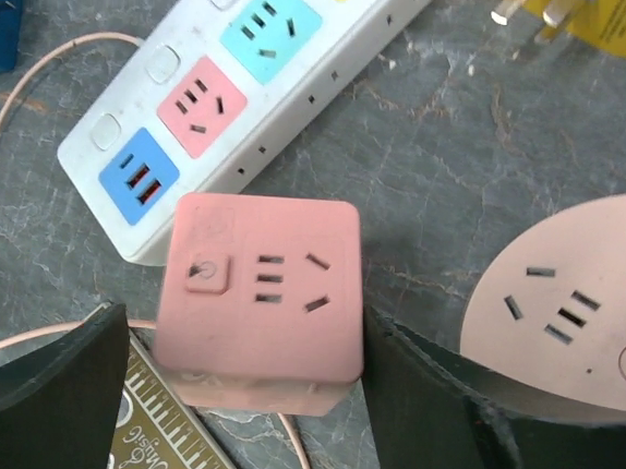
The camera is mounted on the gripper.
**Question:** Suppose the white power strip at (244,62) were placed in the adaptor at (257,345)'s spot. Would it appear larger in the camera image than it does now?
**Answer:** yes

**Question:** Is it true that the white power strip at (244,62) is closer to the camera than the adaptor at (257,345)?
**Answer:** no

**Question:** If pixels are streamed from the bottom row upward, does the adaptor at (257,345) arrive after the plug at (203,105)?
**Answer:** no

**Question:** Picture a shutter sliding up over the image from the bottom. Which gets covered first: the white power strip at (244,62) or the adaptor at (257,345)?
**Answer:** the adaptor

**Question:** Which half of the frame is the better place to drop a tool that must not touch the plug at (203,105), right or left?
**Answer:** right

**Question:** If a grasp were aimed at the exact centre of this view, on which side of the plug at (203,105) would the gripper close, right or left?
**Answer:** right

